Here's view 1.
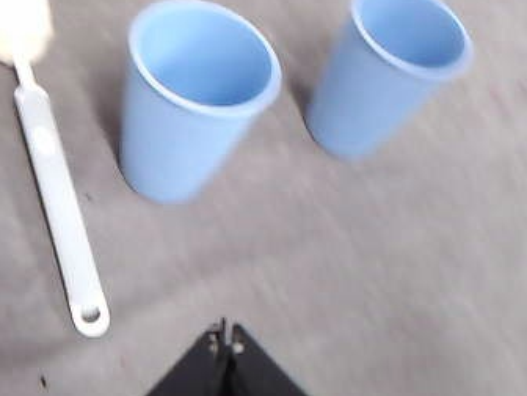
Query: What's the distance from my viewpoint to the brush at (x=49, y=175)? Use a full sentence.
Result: The brush at (x=49, y=175) has a depth from the camera of 42.0 cm.
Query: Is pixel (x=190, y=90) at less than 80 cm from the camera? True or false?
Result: true
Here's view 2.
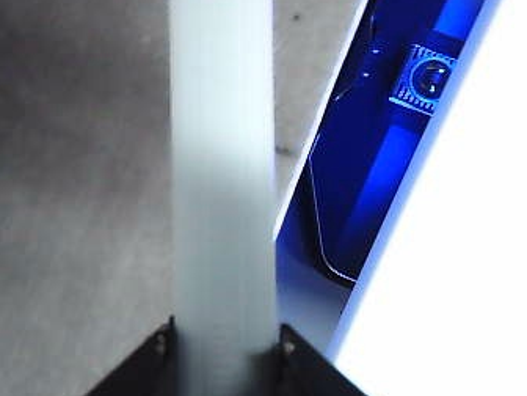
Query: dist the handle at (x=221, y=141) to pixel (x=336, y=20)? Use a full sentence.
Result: From the handle at (x=221, y=141) to pixel (x=336, y=20) it is 15.5 cm.
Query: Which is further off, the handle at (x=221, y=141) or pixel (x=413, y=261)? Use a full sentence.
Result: Of the handle at (x=221, y=141) and pixel (x=413, y=261), the one sitting further away is pixel (x=413, y=261).
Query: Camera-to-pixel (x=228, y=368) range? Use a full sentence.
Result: Looking through the camera, pixel (x=228, y=368) is about 11.7 cm away.
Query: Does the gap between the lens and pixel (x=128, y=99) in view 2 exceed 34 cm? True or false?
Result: false
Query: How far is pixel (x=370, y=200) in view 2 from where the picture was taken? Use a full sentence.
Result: The estimated depth of pixel (x=370, y=200) in view 2 from the camera is 95.3 cm.
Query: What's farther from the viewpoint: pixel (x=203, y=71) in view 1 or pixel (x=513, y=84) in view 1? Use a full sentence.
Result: Between pixel (x=203, y=71) in view 1 and pixel (x=513, y=84) in view 1, the greater distance from the camera belongs to pixel (x=513, y=84) in view 1.
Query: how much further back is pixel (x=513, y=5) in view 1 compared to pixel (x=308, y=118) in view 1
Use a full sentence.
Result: Along the optical axis, pixel (x=513, y=5) in view 1 lies beyond pixel (x=308, y=118) in view 1 by 19.2 cm.
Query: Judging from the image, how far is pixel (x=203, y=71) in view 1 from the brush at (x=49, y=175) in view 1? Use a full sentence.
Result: The vector from pixel (x=203, y=71) in view 1 to the brush at (x=49, y=175) in view 1 has a length of 11.3 cm.
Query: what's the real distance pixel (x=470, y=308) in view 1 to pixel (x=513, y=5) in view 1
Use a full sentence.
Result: The estimated distance from pixel (x=513, y=5) in view 1 to pixel (x=470, y=308) in view 1 is 36.9 cm.
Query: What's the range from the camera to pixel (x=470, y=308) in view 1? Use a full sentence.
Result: The camera sees pixel (x=470, y=308) in view 1 at a depth of 49.0 cm.
